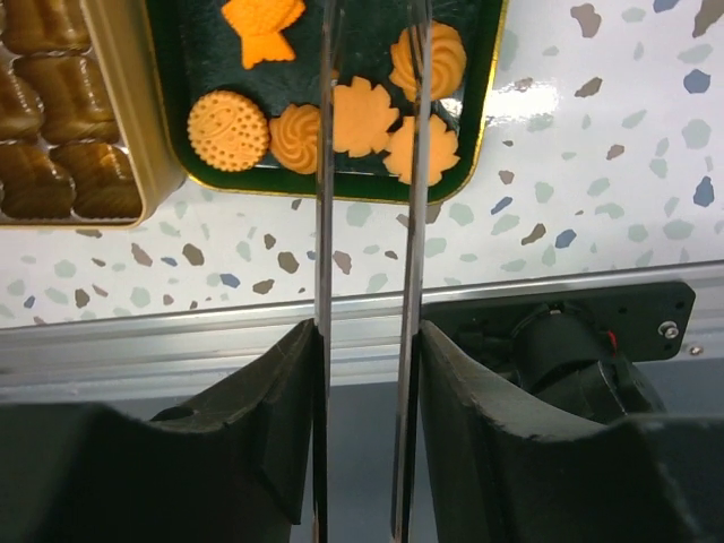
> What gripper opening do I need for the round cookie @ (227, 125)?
roughly 4.8 cm
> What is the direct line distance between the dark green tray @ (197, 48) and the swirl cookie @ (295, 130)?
Approximately 7.1 cm.
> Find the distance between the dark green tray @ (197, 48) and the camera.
The camera is 25.0 cm from the dark green tray @ (197, 48).
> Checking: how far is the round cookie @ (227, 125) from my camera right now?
Depth: 26.0 cm.
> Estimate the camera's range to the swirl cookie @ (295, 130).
Close to 25.9 cm.
